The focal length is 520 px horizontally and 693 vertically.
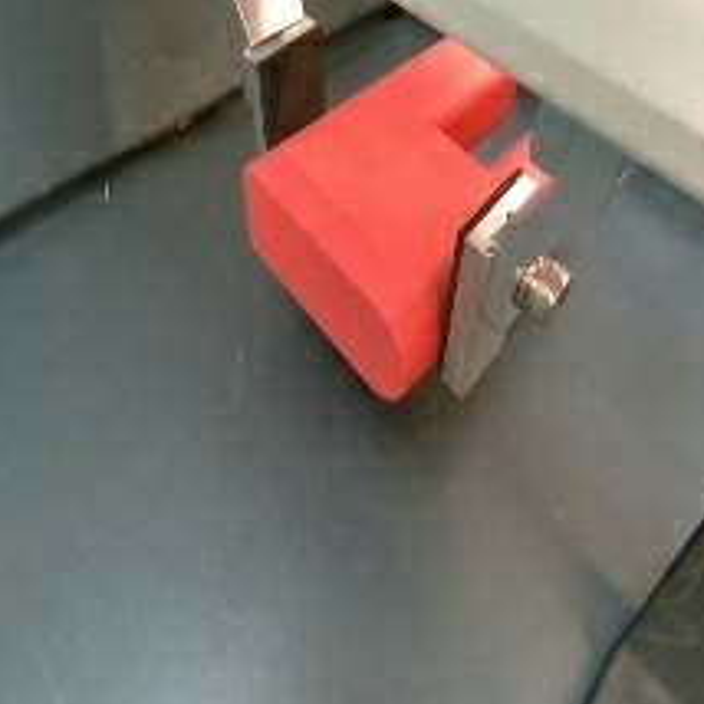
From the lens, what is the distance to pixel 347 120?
157 millimetres

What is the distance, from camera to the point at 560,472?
14.8 cm

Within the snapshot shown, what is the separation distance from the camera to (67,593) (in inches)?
4.97

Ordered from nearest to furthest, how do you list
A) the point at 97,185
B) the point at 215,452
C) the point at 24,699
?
the point at 24,699
the point at 215,452
the point at 97,185

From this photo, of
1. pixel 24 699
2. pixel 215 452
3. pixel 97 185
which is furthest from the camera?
pixel 97 185

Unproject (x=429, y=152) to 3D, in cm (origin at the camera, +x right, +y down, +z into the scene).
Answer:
(2.3, -4.4, 15.2)

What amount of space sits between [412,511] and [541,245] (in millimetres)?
63

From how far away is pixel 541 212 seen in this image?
0.11m

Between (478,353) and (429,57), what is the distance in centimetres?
9.2

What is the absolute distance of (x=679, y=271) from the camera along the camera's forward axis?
190 millimetres

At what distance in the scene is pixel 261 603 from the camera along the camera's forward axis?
0.417 feet

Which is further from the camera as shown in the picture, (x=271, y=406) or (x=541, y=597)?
(x=271, y=406)

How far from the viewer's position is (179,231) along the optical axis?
19.1 cm

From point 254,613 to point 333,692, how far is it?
2.4 centimetres

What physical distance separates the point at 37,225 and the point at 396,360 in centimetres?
14.7

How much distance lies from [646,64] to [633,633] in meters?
0.10

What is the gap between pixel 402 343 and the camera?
125 millimetres

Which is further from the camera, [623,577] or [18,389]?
[18,389]

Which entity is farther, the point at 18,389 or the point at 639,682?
the point at 18,389

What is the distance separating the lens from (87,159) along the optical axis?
0.19 m

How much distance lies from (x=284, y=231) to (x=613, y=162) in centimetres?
8.3

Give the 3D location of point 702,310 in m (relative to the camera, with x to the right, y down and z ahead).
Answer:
(0.124, -0.011, 0.181)

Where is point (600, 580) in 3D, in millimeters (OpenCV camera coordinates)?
(65, 45, 133)
